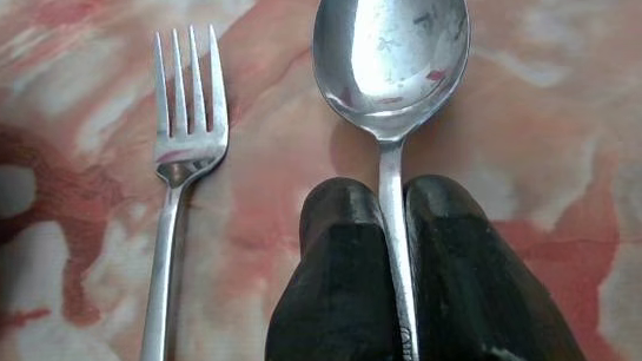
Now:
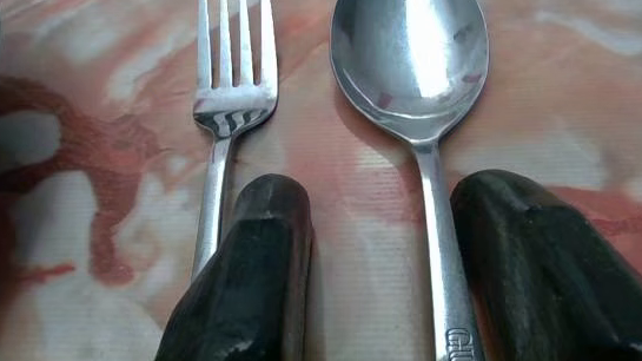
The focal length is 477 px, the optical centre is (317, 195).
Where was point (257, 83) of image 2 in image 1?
[210, 130]
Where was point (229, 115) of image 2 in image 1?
[182, 164]
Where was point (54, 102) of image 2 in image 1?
[30, 155]
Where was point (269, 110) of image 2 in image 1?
[219, 156]
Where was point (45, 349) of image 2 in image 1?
out of view
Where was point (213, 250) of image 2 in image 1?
[167, 292]
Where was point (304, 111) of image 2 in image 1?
[251, 155]
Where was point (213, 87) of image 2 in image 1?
[171, 136]
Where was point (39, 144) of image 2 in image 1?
[17, 196]
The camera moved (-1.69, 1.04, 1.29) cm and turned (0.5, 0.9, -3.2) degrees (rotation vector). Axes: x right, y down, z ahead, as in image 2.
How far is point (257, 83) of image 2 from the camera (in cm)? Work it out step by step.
Same point in image 1: (210, 130)
Lens distortion: small
With the camera's turn undone = (210, 130) rotated by (-0.5, -0.9, 3.2) degrees = (206, 128)
Parallax in x = 206 - 257 = -51 px
Pixels from centre = 206 - 317 = -111 px
Depth = (focal length * move right - pixels from centre * move ahead) / parallax = (477 * (-1.69) - (-111) * 1.29) / (-51) = (-806.13 - (-143.19)) / (-51) = -662.94 / (-51) = 13.0 cm
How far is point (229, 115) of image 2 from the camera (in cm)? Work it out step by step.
Same point in image 1: (182, 164)
Lens distortion: small
With the camera's turn undone = (182, 164) rotated by (-0.5, -0.9, 3.2) degrees = (176, 160)
Parallax in x = 176 - 229 = -53 px
Pixels from centre = 176 - 317 = -141 px
Depth = (focal length * move right - pixels from centre * move ahead) / parallax = (477 * (-1.69) - (-141) * 1.29) / (-53) = (-806.13 - (-181.89)) / (-53) = -624.24 / (-53) = 11.8 cm
